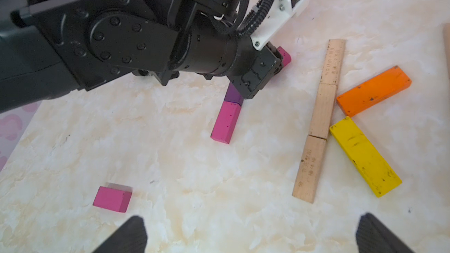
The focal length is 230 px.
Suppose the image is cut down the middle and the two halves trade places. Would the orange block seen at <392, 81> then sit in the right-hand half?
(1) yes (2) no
(2)
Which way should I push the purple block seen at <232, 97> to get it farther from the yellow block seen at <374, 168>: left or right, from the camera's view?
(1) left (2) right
(1)
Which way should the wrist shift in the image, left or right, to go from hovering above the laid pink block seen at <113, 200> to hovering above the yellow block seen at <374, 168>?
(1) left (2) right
(2)
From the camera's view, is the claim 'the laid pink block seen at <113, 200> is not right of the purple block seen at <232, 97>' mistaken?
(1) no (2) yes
(1)
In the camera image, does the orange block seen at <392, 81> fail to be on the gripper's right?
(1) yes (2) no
(2)
